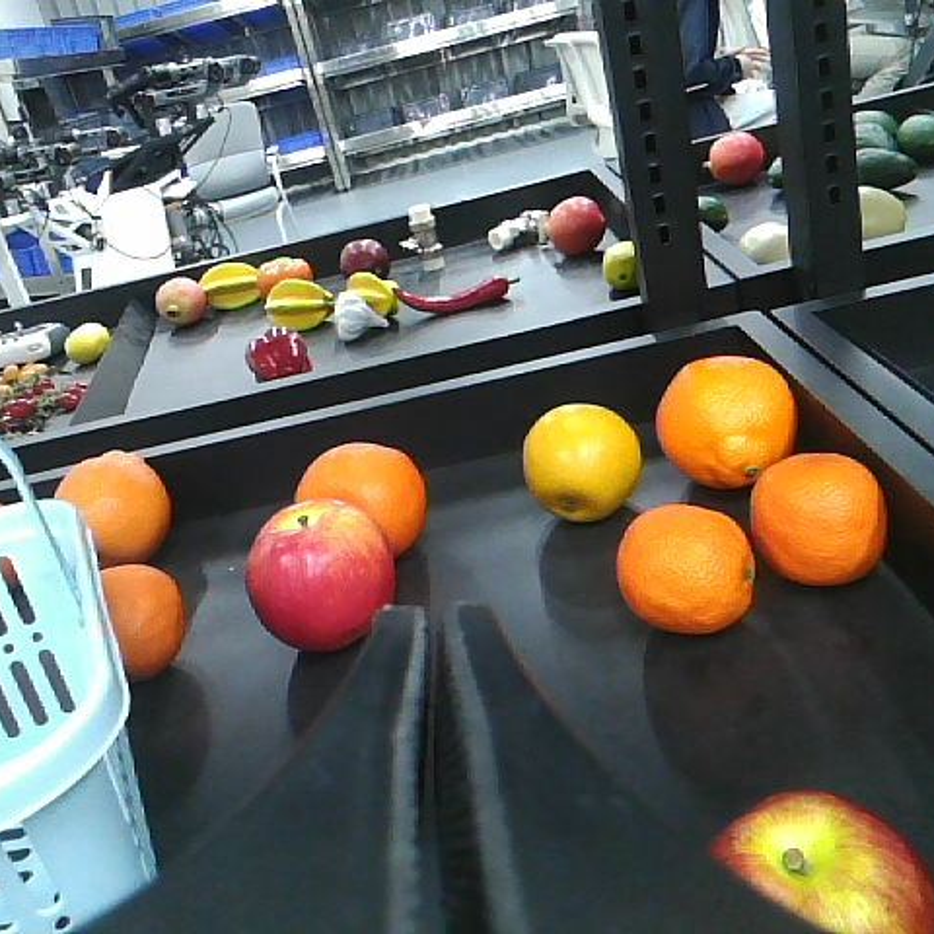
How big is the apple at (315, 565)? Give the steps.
Actual size ≈ 9.9 cm
Edges: (286, 506), (354, 642)
Size in the image = √((354 − 286)² + (642 − 506)²) = 152 px
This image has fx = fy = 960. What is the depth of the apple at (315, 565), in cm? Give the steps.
Distance = focal length × actual size ÷ size in the image = 960 × 9.9 ÷ 152 = 62.5 cm
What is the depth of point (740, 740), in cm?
47.4
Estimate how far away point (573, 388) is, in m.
0.822
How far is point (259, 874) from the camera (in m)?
0.065
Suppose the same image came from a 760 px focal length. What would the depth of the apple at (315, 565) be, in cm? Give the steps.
Distance = focal length × actual size ÷ size in the image = 760 × 9.9 ÷ 152 = 49.5 cm
